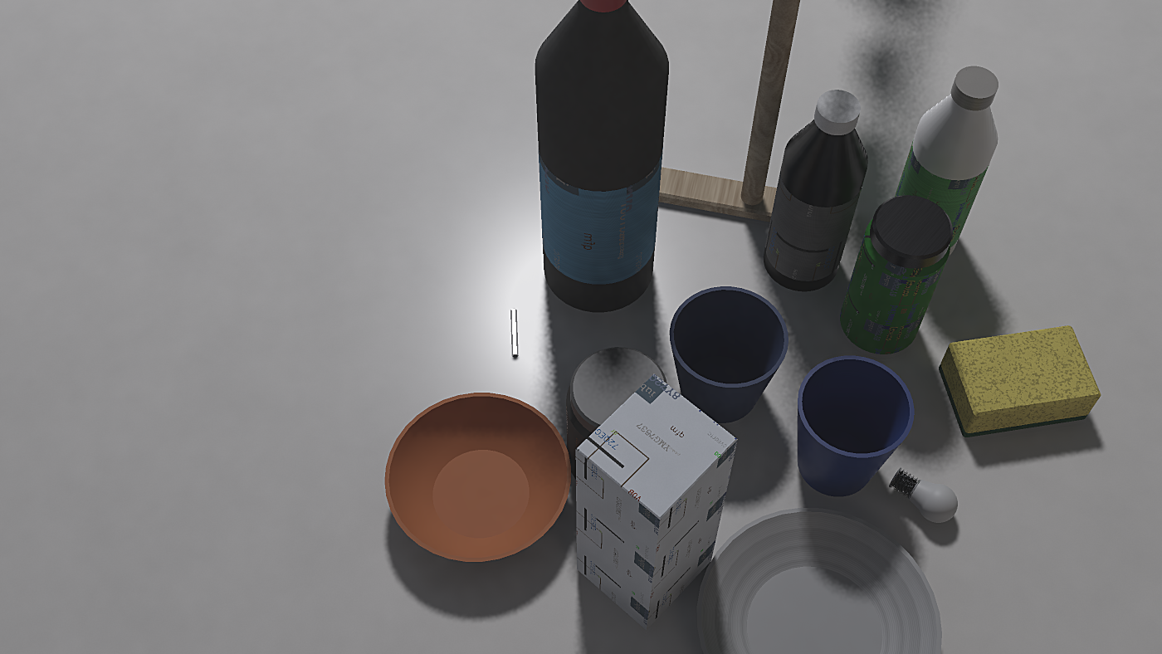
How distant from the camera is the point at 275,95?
1163 millimetres

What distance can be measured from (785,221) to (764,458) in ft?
0.58

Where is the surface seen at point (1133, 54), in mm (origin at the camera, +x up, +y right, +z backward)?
(244, 494, -1188)

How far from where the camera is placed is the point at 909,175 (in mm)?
1006

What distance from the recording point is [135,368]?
101.8 centimetres

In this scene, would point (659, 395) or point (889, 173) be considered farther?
point (889, 173)

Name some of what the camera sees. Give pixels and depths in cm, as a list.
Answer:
- bowl (477,476): 96.5 cm
- jar (895,274): 92.8 cm

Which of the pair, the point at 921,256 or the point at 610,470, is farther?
the point at 921,256

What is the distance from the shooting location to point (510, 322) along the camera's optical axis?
1.04m

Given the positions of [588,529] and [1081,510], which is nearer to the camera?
[588,529]

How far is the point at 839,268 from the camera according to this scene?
1.07m

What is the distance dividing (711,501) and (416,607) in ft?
0.77

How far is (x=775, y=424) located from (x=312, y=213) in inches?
16.36

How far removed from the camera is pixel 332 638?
90.6cm

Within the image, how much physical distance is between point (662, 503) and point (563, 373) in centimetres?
27.6

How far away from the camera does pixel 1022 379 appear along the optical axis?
970 mm

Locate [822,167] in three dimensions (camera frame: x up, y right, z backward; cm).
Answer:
(11.2, 17.0, -93.5)

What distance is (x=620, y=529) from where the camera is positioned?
0.81 metres
